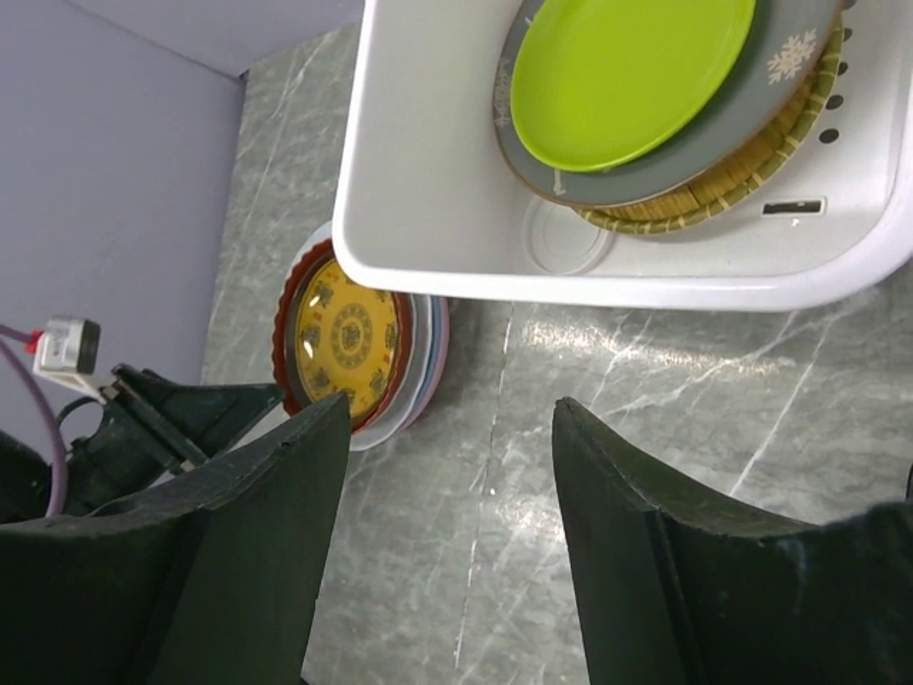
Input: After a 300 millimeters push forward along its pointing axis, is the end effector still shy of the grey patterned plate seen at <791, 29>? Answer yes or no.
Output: no
